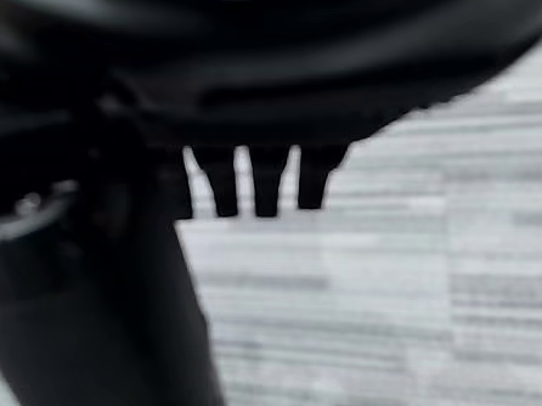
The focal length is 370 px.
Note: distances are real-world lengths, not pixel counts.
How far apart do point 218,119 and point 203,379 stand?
57mm

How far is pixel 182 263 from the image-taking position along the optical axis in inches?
2.89

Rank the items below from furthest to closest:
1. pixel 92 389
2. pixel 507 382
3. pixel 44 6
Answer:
pixel 507 382 > pixel 92 389 > pixel 44 6

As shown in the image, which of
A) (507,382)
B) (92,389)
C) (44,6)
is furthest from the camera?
(507,382)

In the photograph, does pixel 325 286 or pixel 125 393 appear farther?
pixel 325 286

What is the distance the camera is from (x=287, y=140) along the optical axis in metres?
0.069

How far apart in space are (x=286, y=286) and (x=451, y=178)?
0.330 meters

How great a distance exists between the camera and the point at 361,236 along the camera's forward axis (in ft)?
2.013

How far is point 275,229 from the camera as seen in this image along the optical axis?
2.106ft

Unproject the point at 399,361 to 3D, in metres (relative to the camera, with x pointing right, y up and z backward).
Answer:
(0.191, -0.237, -0.546)

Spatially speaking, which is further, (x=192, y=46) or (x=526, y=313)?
(x=526, y=313)

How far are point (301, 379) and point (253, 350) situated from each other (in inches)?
3.44

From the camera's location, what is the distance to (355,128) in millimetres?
69

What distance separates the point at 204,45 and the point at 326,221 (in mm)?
591

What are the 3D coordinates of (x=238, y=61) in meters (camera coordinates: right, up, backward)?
(-0.005, 0.020, -0.051)

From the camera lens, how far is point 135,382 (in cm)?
6.8

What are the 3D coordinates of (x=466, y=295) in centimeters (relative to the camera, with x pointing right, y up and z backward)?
(29.7, -14.2, -56.4)

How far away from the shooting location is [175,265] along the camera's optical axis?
0.070 meters

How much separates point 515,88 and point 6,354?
2.594 feet

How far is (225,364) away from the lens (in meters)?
0.585

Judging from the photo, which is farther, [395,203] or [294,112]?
[395,203]

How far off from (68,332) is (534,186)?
71.1cm

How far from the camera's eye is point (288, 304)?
59.4 centimetres
